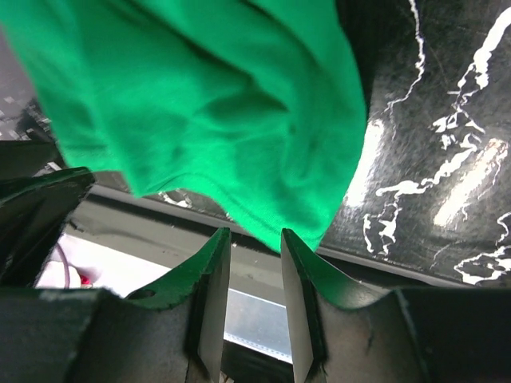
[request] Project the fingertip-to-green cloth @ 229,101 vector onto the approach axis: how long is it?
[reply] 2.2 cm
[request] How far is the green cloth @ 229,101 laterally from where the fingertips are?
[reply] 0.9 cm to the left
